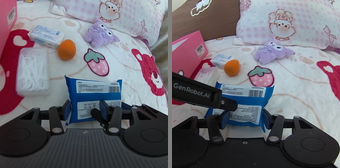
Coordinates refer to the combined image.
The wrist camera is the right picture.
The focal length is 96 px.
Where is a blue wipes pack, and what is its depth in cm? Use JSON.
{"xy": [246, 98], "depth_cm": 14.5}
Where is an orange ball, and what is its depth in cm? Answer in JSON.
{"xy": [231, 68], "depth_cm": 24.0}
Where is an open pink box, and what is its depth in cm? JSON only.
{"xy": [185, 51], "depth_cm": 24.6}
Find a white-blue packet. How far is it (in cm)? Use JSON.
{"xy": [222, 60], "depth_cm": 28.3}
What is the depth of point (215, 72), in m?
0.25
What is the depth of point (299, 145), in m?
0.04
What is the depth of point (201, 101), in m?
0.07
